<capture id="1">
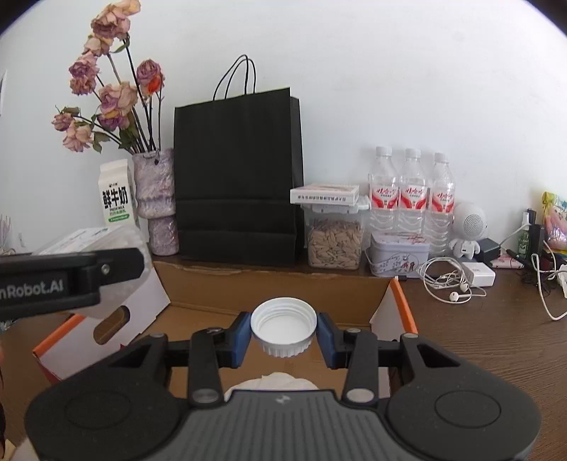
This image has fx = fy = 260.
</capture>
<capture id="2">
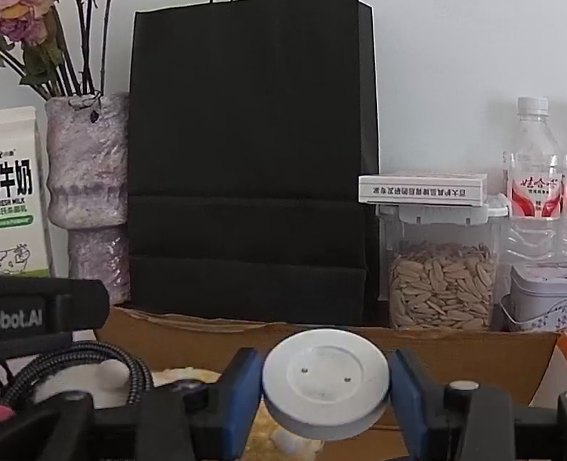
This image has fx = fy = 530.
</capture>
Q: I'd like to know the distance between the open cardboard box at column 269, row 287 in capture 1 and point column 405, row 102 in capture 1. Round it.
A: 46 cm
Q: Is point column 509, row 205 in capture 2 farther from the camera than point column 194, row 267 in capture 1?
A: Yes
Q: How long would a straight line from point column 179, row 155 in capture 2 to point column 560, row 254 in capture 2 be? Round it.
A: 40 cm
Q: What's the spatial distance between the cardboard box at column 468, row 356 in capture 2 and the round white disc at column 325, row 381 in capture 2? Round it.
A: 19 cm
